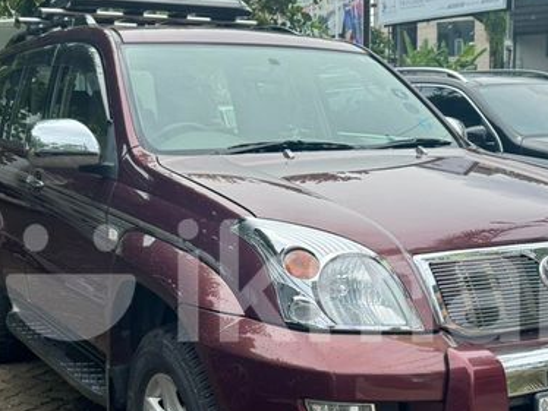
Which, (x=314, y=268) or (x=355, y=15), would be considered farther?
(x=355, y=15)

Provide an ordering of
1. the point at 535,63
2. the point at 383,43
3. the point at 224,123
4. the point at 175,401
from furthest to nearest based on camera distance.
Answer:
the point at 535,63 > the point at 383,43 > the point at 224,123 > the point at 175,401

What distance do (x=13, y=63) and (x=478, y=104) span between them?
3701 mm

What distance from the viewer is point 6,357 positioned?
18.9ft

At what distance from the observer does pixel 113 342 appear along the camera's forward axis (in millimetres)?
3623

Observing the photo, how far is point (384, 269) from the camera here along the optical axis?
2.80 m

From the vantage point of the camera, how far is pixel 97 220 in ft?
12.4

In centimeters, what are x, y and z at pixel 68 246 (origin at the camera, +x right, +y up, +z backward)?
(-86, -17, -409)

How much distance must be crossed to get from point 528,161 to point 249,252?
167 cm

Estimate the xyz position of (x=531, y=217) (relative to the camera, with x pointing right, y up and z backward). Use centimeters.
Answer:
(82, -4, -308)

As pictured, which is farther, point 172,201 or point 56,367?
point 56,367

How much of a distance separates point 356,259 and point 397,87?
2042 mm

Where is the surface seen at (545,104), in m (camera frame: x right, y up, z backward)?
(2.17, 0.80, -7.78)

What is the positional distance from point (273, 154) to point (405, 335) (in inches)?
51.2

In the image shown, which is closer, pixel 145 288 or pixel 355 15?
pixel 145 288

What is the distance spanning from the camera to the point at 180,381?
304 centimetres

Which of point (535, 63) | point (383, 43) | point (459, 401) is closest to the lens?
point (459, 401)

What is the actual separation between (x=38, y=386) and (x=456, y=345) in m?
3.24

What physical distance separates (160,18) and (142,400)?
248 centimetres

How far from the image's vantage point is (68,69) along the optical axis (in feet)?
14.8

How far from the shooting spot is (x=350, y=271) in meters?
2.80

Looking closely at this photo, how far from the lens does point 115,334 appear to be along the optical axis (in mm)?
3615

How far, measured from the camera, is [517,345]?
2.82 metres
